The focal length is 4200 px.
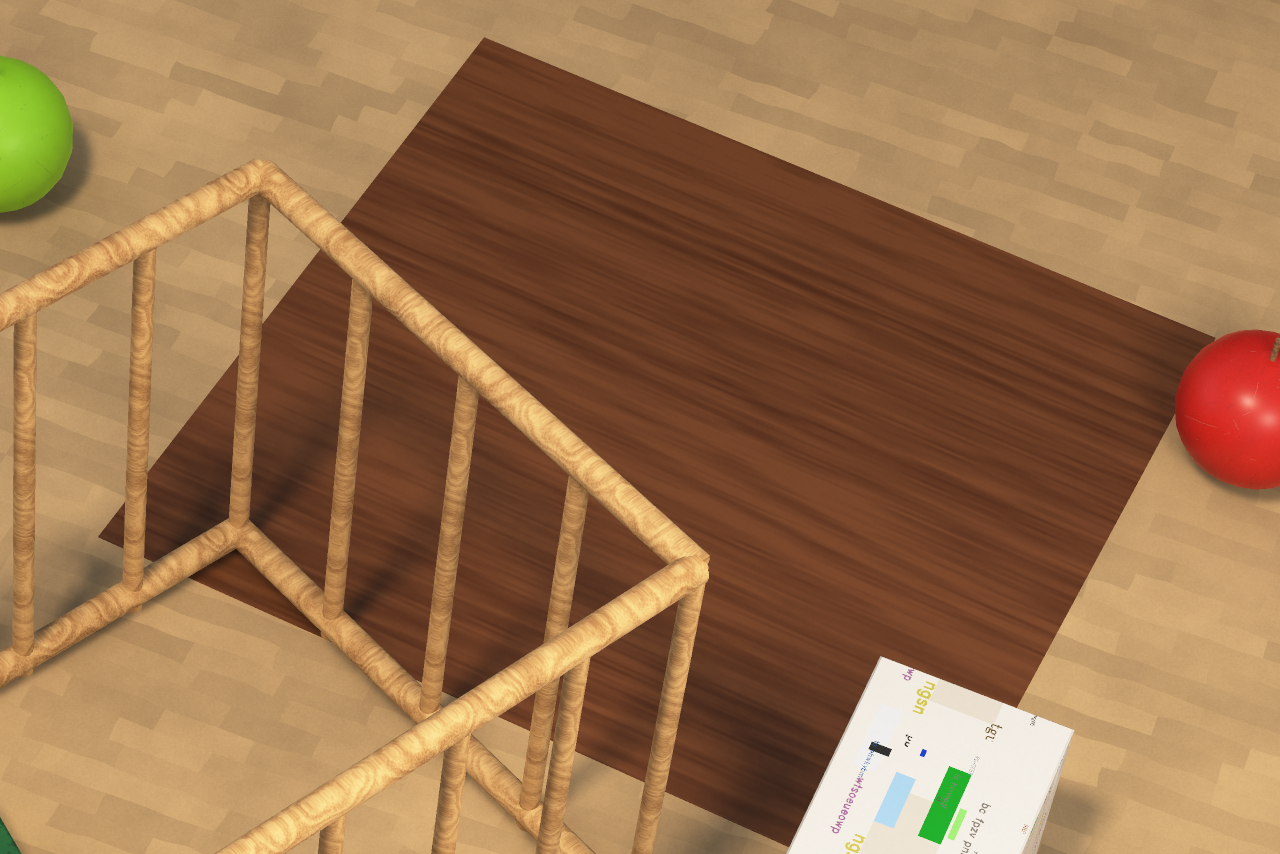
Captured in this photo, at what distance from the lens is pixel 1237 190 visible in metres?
1.677

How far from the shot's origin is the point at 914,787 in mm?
1367

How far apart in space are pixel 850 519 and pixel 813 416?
51 millimetres

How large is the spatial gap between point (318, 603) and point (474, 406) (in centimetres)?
16.8

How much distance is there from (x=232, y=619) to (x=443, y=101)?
0.913ft

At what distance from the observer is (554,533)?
4.975ft

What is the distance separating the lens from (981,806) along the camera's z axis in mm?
1365

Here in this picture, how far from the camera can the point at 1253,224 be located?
1665 mm

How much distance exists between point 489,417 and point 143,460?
179mm

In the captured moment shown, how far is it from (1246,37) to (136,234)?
59.0cm

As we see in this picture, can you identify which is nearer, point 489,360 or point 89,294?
point 489,360

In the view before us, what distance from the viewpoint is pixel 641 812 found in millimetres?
1357

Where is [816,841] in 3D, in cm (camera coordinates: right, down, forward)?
(5.7, 13.3, 134.8)

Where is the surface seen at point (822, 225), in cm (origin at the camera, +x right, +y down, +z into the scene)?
(7.1, -7.9, 163.7)

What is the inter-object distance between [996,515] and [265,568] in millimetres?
272

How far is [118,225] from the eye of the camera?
5.232 ft

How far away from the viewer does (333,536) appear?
1.431 metres

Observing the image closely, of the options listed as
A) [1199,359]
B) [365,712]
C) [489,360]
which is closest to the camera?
[489,360]

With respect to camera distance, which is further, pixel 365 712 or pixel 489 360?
pixel 365 712

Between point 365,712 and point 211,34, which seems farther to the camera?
point 211,34

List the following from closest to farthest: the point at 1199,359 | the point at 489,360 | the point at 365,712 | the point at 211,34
1. the point at 489,360
2. the point at 365,712
3. the point at 1199,359
4. the point at 211,34

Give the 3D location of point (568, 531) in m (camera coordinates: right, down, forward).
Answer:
(-0.022, 0.033, 1.310)

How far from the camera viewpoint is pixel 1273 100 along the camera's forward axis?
5.628ft
